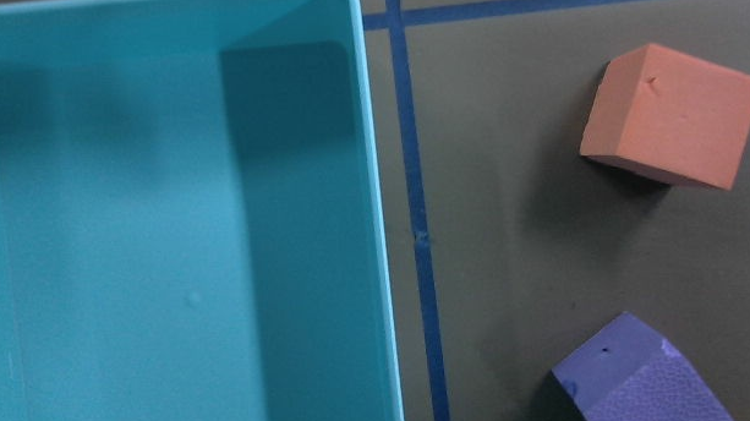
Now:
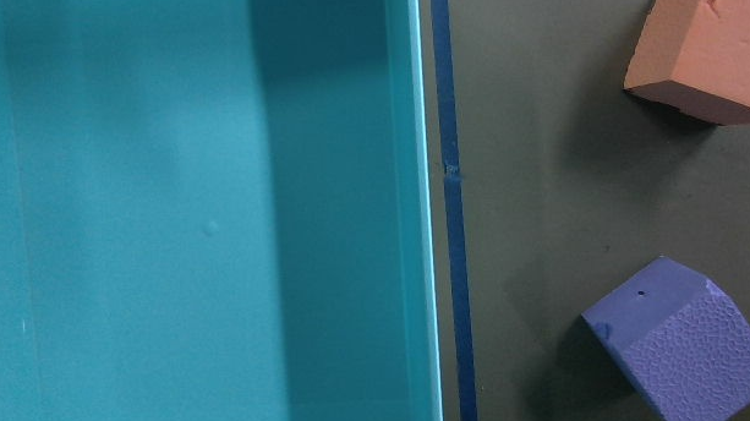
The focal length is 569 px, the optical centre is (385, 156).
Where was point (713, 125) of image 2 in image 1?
[667, 185]
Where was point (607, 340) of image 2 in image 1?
[574, 398]
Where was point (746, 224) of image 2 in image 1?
[704, 278]
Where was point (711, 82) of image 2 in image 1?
[654, 154]
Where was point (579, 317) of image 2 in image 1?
[549, 373]
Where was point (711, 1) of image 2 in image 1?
[650, 81]
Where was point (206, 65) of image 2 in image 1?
[185, 145]
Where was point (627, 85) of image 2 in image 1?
[582, 152]
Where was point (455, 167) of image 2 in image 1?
[424, 233]
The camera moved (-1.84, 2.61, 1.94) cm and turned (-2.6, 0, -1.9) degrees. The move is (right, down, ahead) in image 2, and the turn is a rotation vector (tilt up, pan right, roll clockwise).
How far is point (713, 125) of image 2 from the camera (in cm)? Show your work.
Match in image 1: (667, 185)
Lens distortion: small
Corrected for the turn = (667, 185) rotated by (2.6, 0, 1.9) degrees = (666, 168)
Disparity in x = 666 − 713 = -47 px
Pixels from centre = 666 − 385 = 281 px
Depth = (focal length × move right − pixels from centre × move ahead) / disparity = (569 × (-1.84) − 281 × 1.94) / (-47) = (-1046.96 − 545.14) / (-47) = -1592.1 / (-47) = 33.9 cm
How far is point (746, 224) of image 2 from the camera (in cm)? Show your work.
Match in image 1: (704, 278)
Lens distortion: small
Corrected for the turn = (704, 278) rotated by (2.6, 0, 1.9) degrees = (697, 262)
Disparity in x = 697 − 746 = -49 px
Pixels from centre = 697 − 385 = 312 px
Depth = (focal length × move right − pixels from centre × move ahead) / disparity = (569 × (-1.84) − 312 × 1.94) / (-49) = (-1046.96 − 605.28) / (-49) = -1652.24 / (-49) = 33.7 cm
